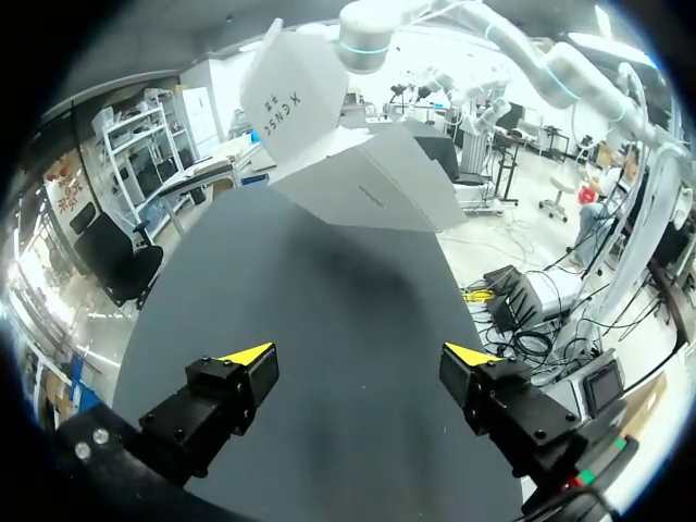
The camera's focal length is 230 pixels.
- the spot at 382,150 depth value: 0.156 m
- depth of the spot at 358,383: 0.263 m
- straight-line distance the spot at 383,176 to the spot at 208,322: 0.377 m
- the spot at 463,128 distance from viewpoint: 1.575 m
